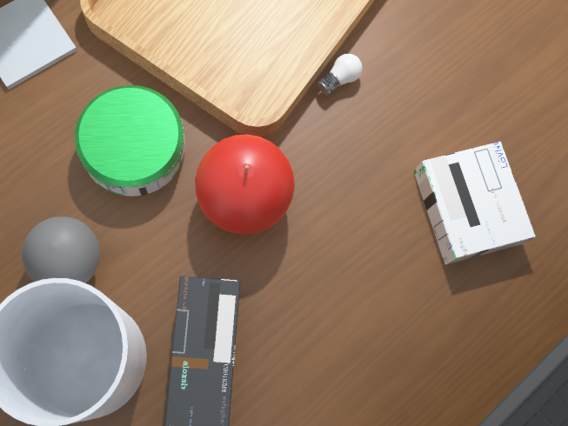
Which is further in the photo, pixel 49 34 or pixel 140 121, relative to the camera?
pixel 49 34

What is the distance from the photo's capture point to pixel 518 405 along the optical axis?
0.369 m

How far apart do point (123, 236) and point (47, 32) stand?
0.189 m

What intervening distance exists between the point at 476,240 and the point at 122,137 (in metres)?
0.288

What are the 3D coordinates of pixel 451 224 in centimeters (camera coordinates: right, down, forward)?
(13.1, 0.9, 56.2)

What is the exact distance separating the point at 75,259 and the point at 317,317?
19.2 centimetres

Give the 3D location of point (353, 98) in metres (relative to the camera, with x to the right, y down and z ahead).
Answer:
(0.060, -0.098, 0.612)

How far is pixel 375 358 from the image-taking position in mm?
560

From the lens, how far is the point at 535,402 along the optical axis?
55.0 centimetres

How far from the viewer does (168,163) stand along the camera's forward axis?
54.8 cm

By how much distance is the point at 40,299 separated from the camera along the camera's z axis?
1.561 ft

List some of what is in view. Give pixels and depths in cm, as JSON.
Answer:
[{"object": "tile", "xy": [22, 38], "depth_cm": 59.4}, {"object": "bulb", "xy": [341, 73], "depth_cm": 59.5}, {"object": "box", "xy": [473, 203], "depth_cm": 56.8}]

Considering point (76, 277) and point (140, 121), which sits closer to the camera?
point (76, 277)

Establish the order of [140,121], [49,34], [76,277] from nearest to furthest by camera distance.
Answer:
[76,277], [140,121], [49,34]

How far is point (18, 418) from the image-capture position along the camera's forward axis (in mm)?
419

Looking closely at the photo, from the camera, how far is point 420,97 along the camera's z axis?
0.617 m

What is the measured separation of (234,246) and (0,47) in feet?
0.851

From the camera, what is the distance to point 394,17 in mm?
634
